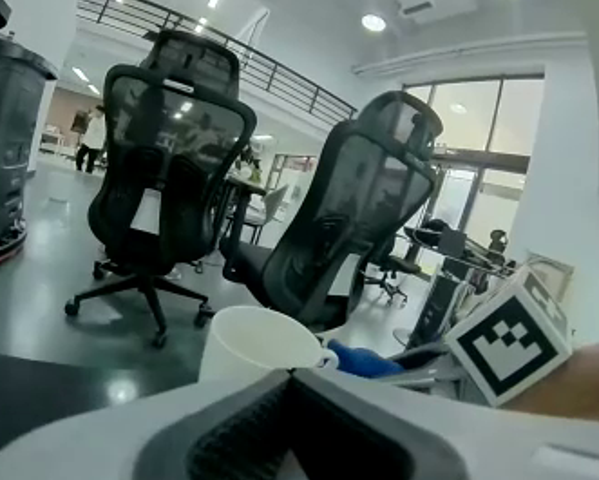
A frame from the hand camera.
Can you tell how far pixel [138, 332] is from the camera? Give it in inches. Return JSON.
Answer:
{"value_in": 39.5}
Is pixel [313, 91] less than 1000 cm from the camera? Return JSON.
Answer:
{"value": true}
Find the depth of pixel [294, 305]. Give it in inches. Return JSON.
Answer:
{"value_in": 33.9}
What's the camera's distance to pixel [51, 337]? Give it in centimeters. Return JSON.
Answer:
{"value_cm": 74.1}
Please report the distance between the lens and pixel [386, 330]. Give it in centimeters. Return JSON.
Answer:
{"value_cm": 212.2}
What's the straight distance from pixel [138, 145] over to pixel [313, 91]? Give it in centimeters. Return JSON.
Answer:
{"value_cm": 569.2}
